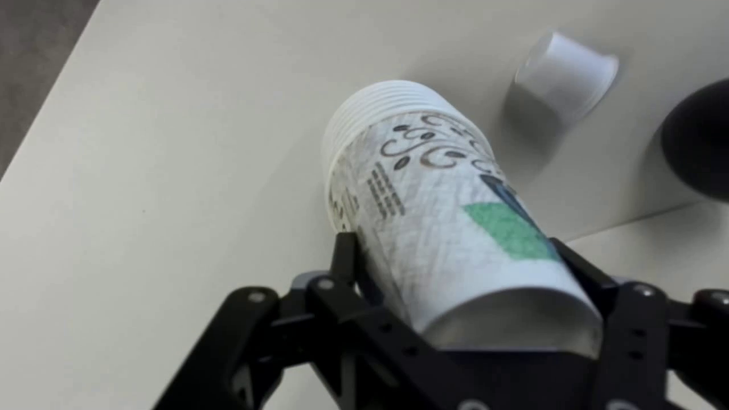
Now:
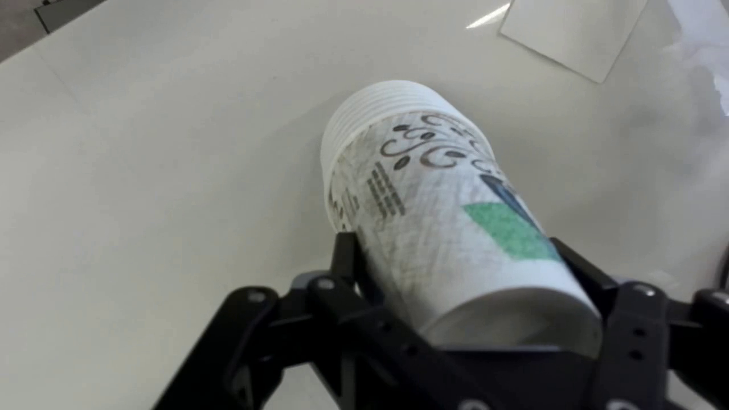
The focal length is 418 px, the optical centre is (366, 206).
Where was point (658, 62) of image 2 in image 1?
out of view
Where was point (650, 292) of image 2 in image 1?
on the gripper
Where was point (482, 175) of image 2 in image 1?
moved
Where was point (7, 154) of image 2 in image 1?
[163, 45]
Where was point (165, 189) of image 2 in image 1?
[306, 26]
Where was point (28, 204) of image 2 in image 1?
[197, 91]
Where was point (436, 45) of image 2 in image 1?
out of view
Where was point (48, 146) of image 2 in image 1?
[193, 23]
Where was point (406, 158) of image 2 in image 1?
moved
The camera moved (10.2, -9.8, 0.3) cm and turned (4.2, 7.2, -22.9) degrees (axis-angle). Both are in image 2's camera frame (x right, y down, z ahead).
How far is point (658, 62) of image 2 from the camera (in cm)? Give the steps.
Match in image 1: out of view, so can't triangulate
Estimated depth: about 28.5 cm
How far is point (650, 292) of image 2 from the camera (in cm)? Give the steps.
Match in image 1: it moves with the camera, so can't triangulate
Estimated depth: about 11.8 cm
